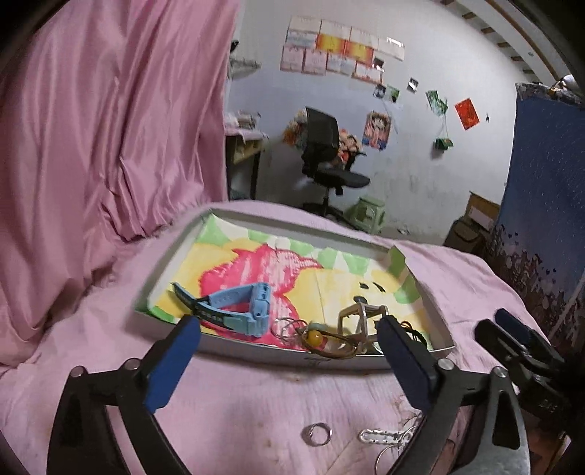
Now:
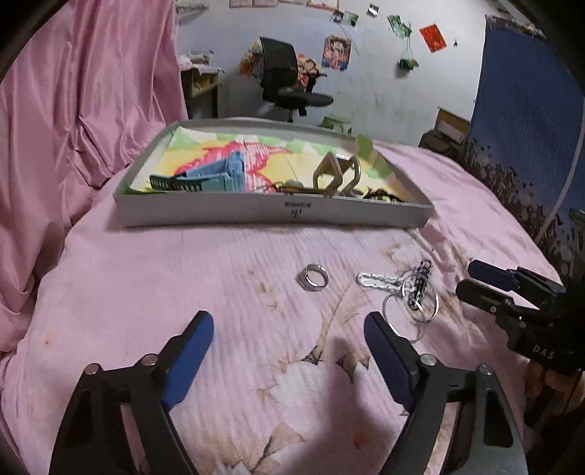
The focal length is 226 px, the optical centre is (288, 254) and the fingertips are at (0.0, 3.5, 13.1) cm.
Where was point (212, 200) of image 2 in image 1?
[232, 345]
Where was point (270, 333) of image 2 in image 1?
out of view
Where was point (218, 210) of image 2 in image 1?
[237, 353]
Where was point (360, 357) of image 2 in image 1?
out of view
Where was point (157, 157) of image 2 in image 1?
[184, 253]
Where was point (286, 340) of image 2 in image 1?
out of view
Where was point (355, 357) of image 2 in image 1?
out of view
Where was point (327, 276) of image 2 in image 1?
[330, 433]
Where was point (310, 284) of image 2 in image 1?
[313, 441]
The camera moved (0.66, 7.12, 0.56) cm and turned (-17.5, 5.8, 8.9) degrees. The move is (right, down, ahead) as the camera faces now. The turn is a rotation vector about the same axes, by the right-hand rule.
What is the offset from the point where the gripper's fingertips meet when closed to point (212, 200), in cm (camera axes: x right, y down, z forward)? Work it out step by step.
Match in image 1: (232, 345)
Lens distortion: too large to triangulate
Depth: about 17.0 cm
Right of the camera: about -6.2 cm
Down from the camera: about -4.3 cm
From the fingertips = (right, down, depth) - fingertips = (-6.2, -4.3, 17.0) - (0.0, 3.5, 13.1) = (-6.2, -7.8, 3.9) cm
Between the fingers? no
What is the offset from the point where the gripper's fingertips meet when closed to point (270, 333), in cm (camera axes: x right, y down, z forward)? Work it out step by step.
Match in image 1: out of view, so can't triangulate
Depth: about 11.8 cm
Right of the camera: about -1.0 cm
Down from the camera: about 4.3 cm
From the fingertips = (right, down, depth) - fingertips = (-1.0, 4.3, 11.8) - (0.0, 3.5, 13.1) = (-1.0, 0.8, -1.3) cm
Between the fingers? yes
